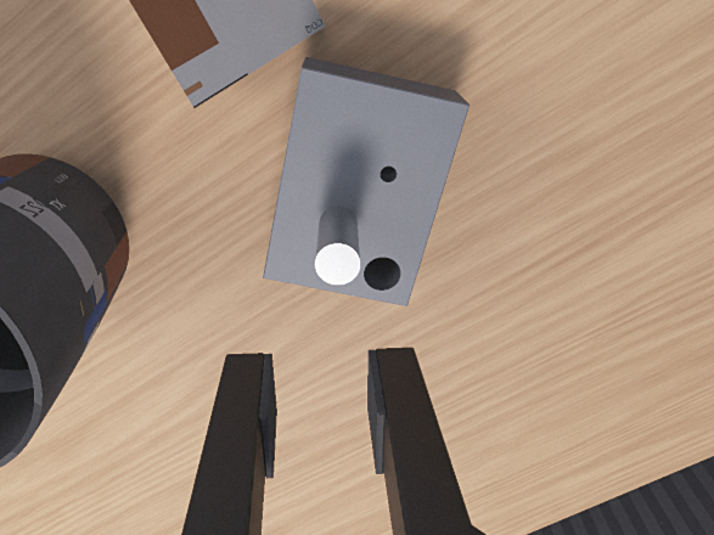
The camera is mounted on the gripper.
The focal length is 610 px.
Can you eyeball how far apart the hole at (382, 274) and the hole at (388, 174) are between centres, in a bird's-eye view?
About 4.4 centimeters.
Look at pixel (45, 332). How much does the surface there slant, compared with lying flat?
About 89°.
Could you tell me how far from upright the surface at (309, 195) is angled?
About 90°.
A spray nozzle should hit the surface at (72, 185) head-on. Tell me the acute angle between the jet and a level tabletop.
About 5°.
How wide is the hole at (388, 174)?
About 0.7 centimeters.
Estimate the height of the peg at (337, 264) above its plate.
About 3.9 centimeters.
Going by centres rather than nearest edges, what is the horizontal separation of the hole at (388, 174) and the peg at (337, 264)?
About 2.9 centimeters.
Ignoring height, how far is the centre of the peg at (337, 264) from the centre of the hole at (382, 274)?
About 2.9 centimeters.
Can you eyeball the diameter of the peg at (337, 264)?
About 1.6 centimeters.
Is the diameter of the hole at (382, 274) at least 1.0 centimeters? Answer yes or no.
Yes.
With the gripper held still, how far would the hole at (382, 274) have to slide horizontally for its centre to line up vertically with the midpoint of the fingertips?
About 4.3 centimeters.
